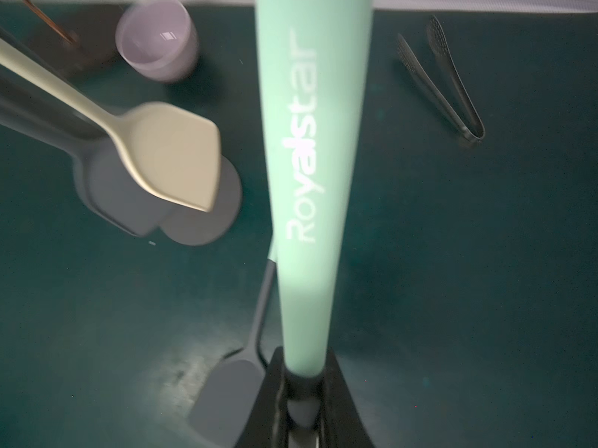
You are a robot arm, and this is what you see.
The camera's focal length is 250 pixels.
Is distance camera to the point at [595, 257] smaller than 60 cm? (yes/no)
yes
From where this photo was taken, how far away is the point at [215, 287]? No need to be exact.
approx. 37 cm
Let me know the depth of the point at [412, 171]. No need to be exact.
approx. 36 cm
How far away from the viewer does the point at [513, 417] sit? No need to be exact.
approx. 29 cm
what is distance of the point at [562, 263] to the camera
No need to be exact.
approx. 31 cm
